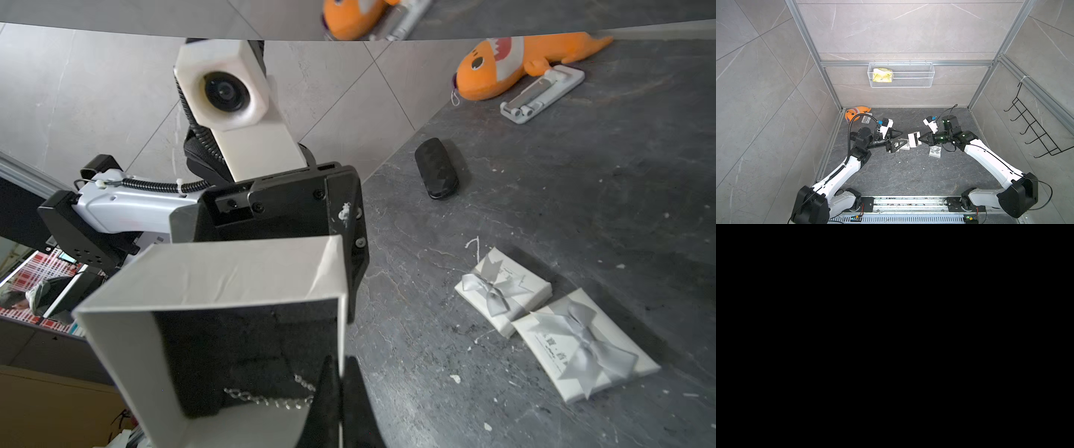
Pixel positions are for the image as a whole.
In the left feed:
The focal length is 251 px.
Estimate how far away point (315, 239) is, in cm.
9.9
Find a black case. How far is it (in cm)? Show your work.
Pixel: (437, 169)
Edges: (420, 174), (451, 163)
Size in pixels = sqrt((451 - 420)^2 + (174 - 163)^2) = 33 px
Physical size ≈ 4.3 cm
Distance from the camera = focal length * physical size / size in pixels = 251 * 4.3 / 33 = 32.7 cm
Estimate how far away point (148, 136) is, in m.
0.572
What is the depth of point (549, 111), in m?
0.284
